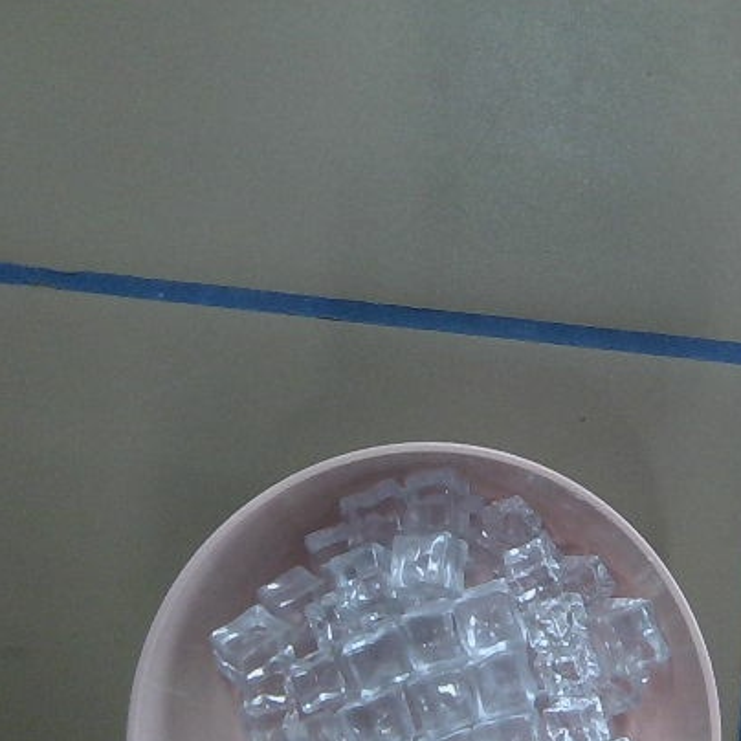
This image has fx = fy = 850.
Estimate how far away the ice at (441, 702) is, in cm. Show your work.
Physical size ≈ 2.6 cm
Opposite edges: (409, 711), (473, 695)
Apparent size = sqrt((473 - 409)^2 + (711 - 695)^2) = 66 px
Depth = focal length * physical size / apparent size = 850 * 2.6 / 66 = 33.5 cm
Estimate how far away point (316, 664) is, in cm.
33.8
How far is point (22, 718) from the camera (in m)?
0.386
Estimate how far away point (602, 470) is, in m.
0.391
